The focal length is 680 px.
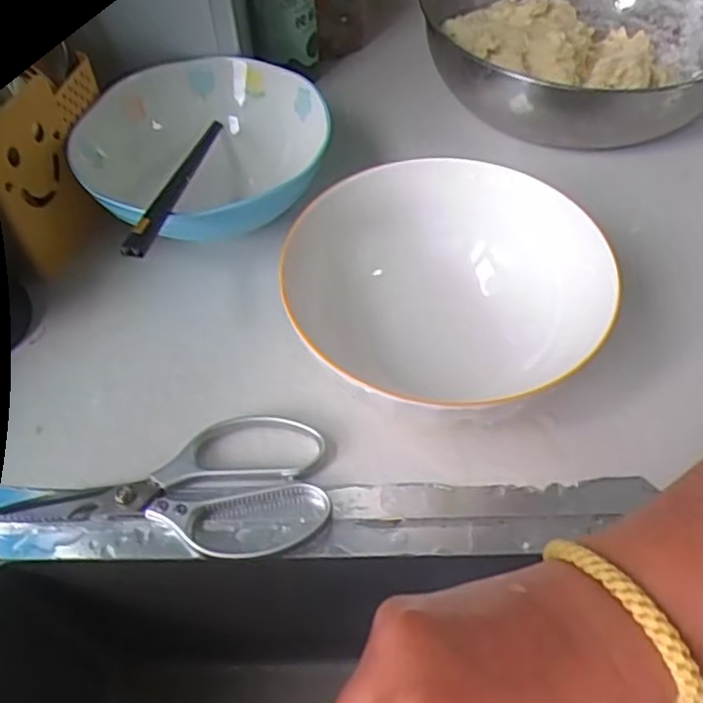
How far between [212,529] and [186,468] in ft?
0.137

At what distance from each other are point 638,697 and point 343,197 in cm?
34.7

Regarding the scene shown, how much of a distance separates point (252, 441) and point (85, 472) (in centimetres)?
11.1

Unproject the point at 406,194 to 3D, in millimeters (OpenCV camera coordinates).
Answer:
(38, -108, 472)

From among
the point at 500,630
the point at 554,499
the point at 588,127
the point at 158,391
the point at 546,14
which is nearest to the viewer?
the point at 500,630

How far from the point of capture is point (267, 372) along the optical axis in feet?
1.580

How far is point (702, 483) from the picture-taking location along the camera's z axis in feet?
0.829

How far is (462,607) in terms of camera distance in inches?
8.51

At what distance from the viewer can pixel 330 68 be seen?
0.700 metres

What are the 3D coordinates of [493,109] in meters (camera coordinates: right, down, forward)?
(0.127, -0.215, 0.610)

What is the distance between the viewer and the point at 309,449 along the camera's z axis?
45.2 centimetres

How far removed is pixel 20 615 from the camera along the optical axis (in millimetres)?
518

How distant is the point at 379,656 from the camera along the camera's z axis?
20.4 cm

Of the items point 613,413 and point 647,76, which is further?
point 647,76

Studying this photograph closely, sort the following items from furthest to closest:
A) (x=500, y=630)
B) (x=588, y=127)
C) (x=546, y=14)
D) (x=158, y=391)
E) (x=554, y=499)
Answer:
(x=546, y=14), (x=588, y=127), (x=158, y=391), (x=554, y=499), (x=500, y=630)

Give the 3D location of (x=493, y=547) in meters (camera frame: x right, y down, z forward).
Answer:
(0.085, 0.117, 0.408)

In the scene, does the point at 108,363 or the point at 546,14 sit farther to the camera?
the point at 546,14

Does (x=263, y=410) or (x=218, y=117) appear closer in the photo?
(x=263, y=410)

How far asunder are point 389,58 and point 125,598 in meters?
0.569

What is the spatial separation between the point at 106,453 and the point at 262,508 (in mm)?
115

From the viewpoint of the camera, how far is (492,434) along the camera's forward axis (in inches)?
17.66

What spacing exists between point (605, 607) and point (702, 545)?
0.139 ft

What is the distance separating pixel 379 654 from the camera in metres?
0.205
